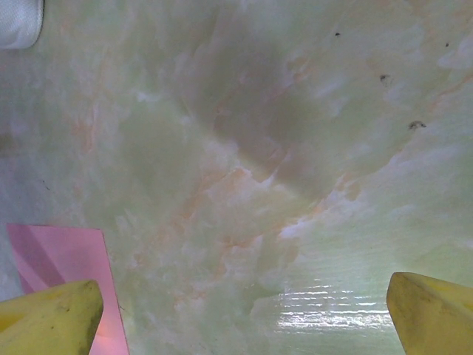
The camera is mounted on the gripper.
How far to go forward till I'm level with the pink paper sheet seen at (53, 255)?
14.3 centimeters

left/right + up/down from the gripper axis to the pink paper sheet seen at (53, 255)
left by 17.5 centimeters and down by 10.6 centimeters

